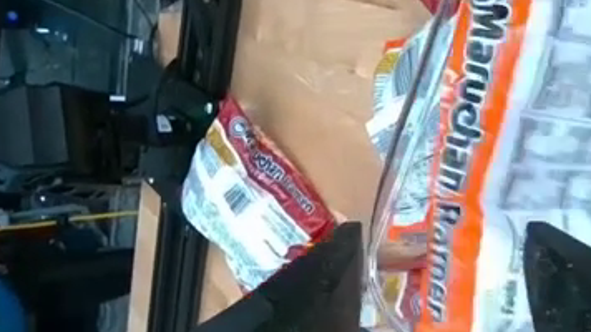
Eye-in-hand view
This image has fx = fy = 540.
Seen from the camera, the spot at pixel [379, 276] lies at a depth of 195 mm.
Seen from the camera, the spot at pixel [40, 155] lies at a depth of 414 mm.
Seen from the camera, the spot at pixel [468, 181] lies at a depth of 144 mm.
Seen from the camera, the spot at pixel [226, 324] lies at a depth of 67 mm.
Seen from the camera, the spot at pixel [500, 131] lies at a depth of 138 mm.
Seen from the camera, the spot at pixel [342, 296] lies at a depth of 82 mm.
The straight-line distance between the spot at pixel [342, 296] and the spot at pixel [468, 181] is 76 mm.
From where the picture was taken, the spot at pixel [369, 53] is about 341 mm away.
